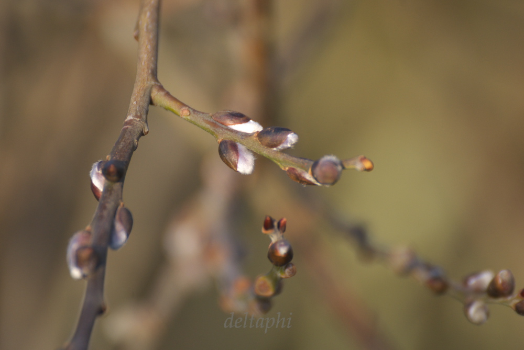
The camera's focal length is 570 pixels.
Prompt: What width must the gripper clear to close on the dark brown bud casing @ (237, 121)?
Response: 3 mm

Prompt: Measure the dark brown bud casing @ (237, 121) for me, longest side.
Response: 10 mm

